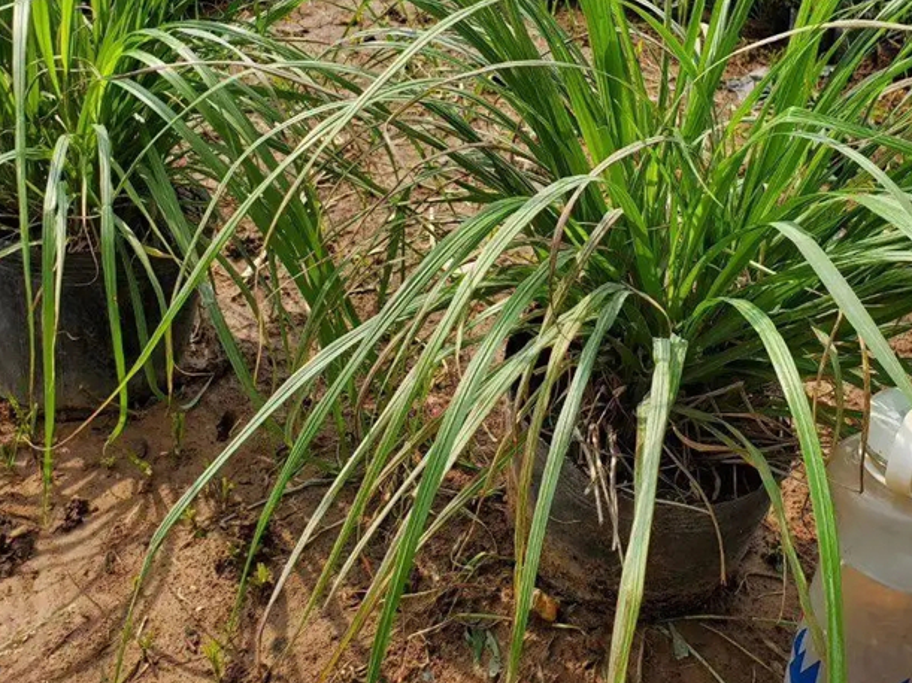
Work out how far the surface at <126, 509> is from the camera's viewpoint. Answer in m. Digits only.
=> 1.31
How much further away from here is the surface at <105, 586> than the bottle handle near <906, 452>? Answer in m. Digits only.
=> 0.26
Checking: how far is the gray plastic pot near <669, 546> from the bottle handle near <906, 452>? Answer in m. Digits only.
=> 0.22
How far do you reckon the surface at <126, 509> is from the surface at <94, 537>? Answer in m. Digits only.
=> 0.03
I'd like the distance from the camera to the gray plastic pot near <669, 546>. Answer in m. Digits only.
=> 1.15
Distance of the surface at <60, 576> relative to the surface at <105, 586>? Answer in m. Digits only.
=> 0.03
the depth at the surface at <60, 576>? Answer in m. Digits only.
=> 1.26
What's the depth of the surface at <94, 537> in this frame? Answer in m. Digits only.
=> 1.29
